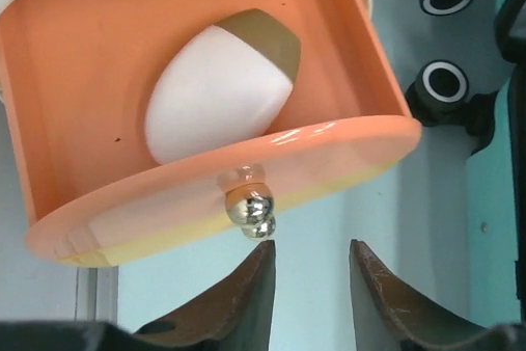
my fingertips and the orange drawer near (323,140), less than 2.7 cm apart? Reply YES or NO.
NO
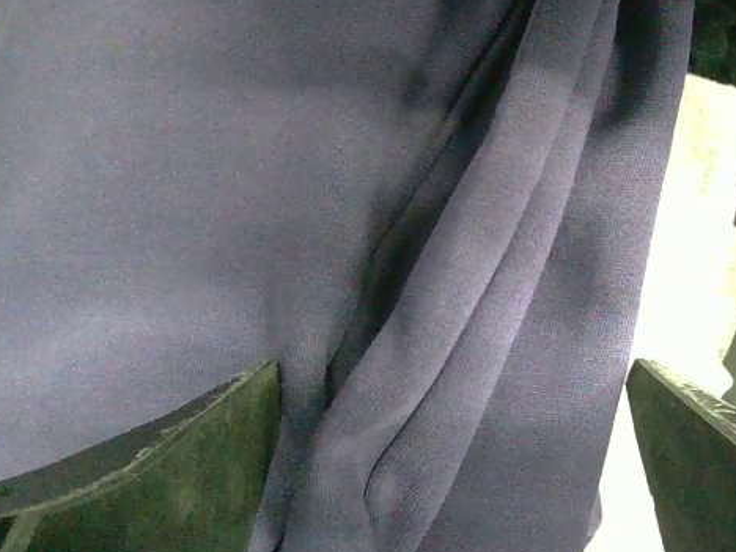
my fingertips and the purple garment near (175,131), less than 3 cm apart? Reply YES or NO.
NO
